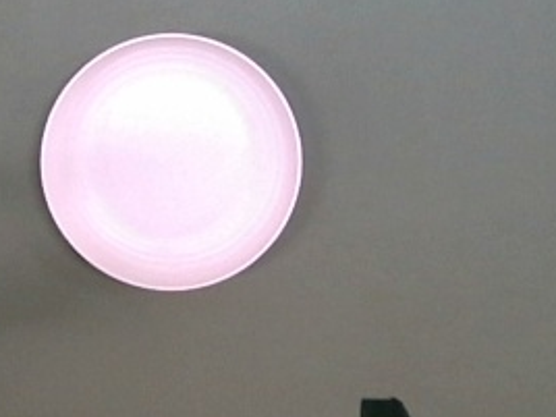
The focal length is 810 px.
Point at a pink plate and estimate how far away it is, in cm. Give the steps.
Location: (169, 140)
Edge pixels: (42, 161), (301, 161)
Size in the image = 301 - 42 = 259 px
Actual size: about 19.6 cm
Distance = focal length * actual size / size in the image = 810 * 19.6 / 259 = 61.3 cm
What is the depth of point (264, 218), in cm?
61.7
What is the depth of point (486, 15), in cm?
61.8
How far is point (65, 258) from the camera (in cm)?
63.7
